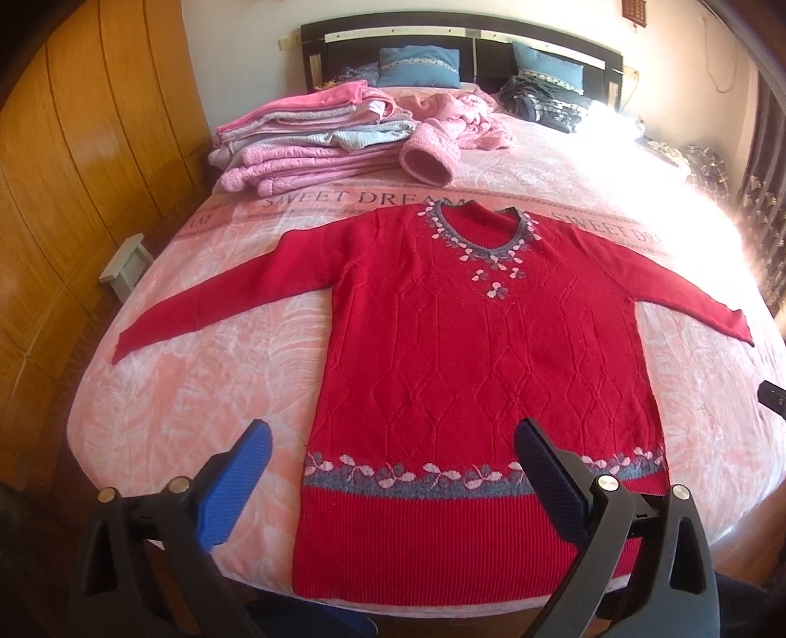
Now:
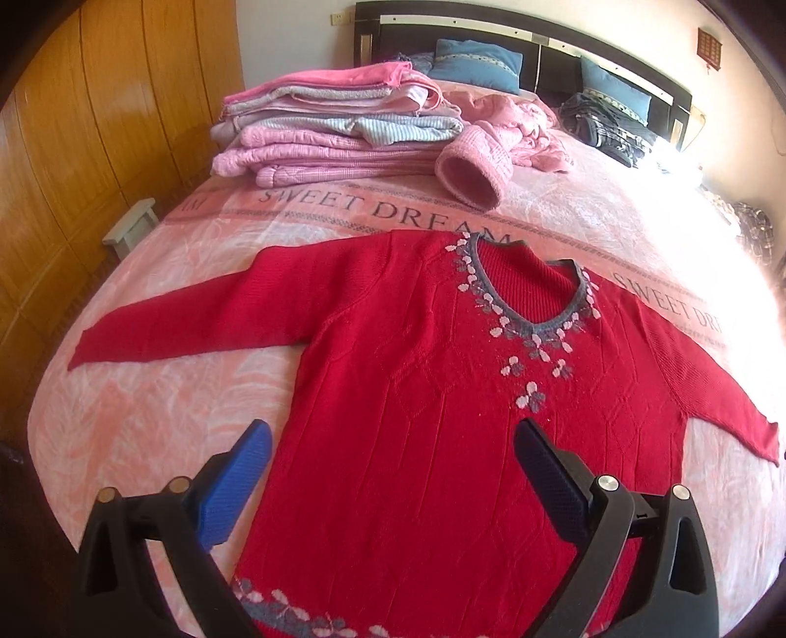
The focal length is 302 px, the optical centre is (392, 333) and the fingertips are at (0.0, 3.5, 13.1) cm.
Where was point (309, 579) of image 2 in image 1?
[368, 438]
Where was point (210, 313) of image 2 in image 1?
[251, 283]
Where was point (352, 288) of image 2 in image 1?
[357, 247]
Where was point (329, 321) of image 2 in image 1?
[346, 267]
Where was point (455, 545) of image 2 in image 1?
[469, 387]
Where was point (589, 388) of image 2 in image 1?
[540, 282]
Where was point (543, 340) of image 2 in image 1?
[499, 258]
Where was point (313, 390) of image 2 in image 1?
[346, 309]
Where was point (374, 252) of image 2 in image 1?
[367, 224]
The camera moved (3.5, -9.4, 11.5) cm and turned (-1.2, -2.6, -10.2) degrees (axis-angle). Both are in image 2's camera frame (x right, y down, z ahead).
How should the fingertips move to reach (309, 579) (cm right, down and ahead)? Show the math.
Same point in image 1: (368, 438)
Lens distortion: too large to triangulate
Estimated depth ≈ 16.0 cm
Right of the camera ≈ -6.1 cm
Down from the camera ≈ 18.0 cm
From the fingertips = (right, down, depth) − fingertips = (-6.1, 18.0, 16.0) − (0.0, 3.5, 13.1) = (-6.1, 14.5, 2.9) cm
If I closed now, would that point be between the fingertips? no
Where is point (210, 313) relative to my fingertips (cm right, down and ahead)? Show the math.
Same point in image 1: (251, 283)
Lens distortion: too large to triangulate
Estimated depth ≈ 28.9 cm
Right of the camera ≈ -20.0 cm
Down from the camera ≈ -2.2 cm
From the fingertips = (right, down, depth) − fingertips = (-20.0, -2.2, 28.9) − (0.0, 3.5, 13.1) = (-20.0, -5.7, 15.8) cm
If I closed now, would that point be between the fingertips? no
